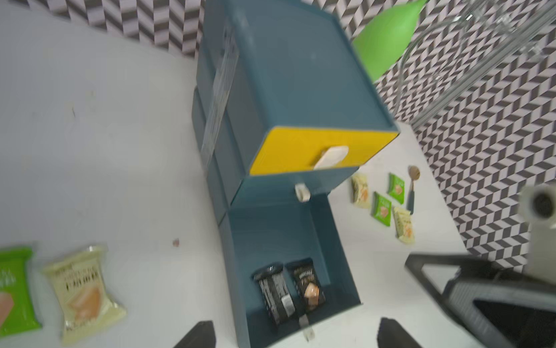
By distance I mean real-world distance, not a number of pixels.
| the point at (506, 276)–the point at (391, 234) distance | 14.8 in |
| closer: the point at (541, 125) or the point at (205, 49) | the point at (205, 49) |
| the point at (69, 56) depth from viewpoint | 15.4 in |
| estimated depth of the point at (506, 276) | 7.0 in |
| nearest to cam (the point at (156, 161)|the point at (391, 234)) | the point at (156, 161) |
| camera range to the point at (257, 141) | 8.1 in |
